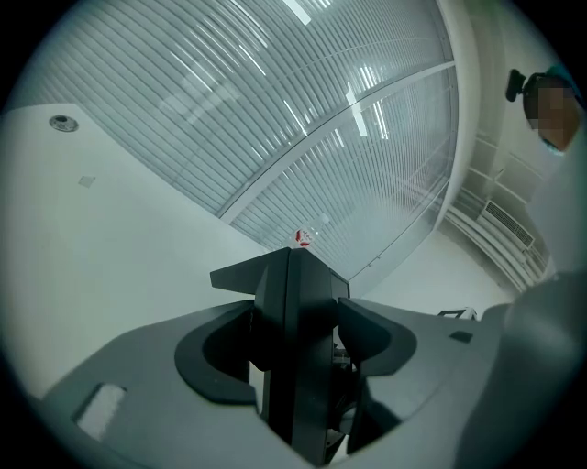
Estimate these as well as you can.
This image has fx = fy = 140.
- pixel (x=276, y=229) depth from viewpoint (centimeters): 51.0
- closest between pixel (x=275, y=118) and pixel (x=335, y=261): pixel (x=275, y=118)
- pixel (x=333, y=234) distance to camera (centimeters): 66.4
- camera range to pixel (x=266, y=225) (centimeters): 48.3
